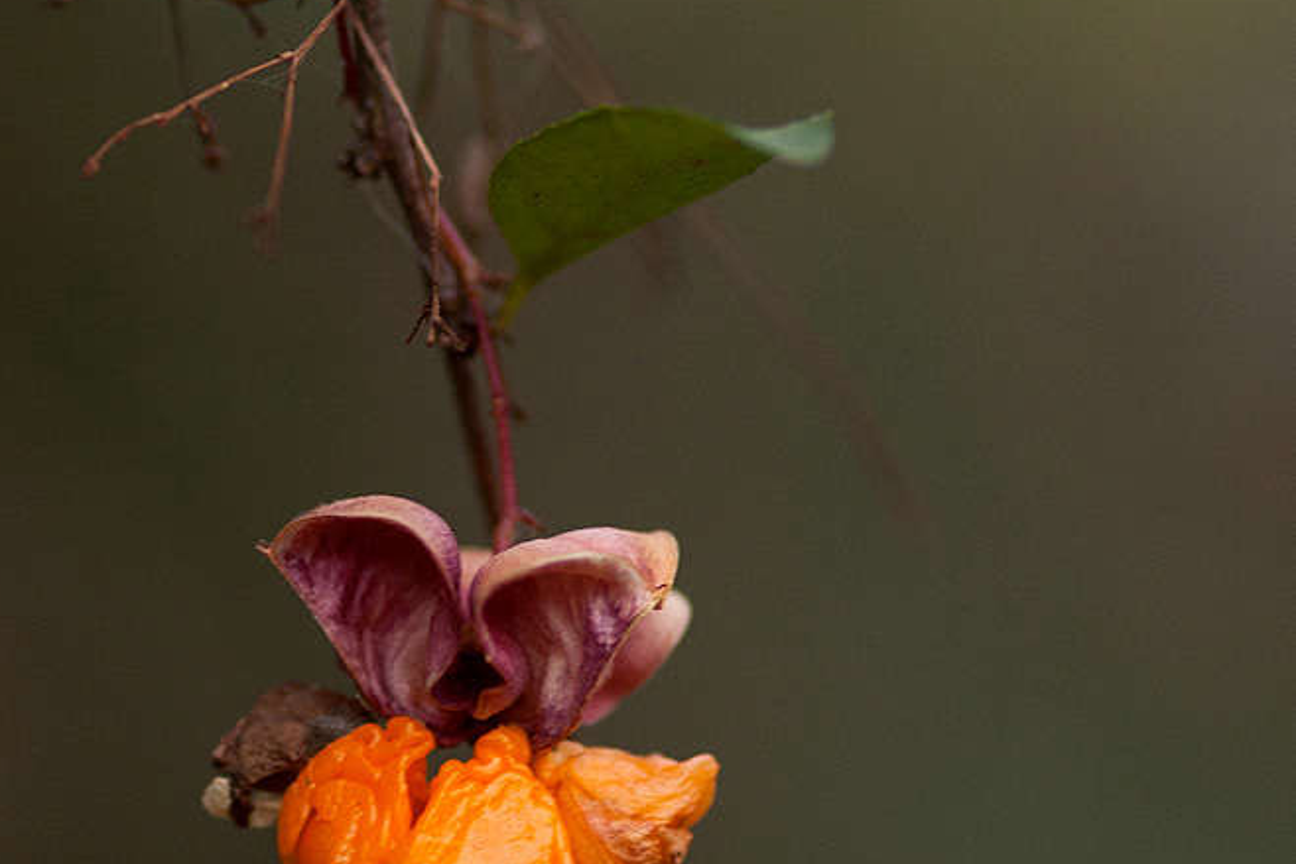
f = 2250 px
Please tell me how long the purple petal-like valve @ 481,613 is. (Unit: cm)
1.3 cm
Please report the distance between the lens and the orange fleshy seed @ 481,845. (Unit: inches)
2.6 in
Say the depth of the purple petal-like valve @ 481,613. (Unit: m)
0.069 m
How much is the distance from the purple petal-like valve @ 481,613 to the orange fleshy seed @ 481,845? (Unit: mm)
7 mm
